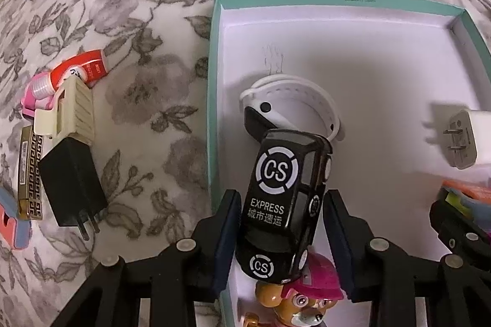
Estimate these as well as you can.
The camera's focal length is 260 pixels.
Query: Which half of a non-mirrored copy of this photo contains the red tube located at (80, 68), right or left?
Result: left
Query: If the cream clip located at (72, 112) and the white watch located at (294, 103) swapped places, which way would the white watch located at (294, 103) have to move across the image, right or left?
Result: left
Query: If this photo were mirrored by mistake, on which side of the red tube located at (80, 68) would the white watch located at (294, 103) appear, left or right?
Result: left
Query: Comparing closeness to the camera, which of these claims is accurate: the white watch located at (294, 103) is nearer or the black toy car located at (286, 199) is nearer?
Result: the black toy car is nearer
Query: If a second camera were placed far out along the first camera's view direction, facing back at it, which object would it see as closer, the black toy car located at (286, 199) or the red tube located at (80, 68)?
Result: the red tube
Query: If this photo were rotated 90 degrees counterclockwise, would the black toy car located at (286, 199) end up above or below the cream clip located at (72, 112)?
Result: above
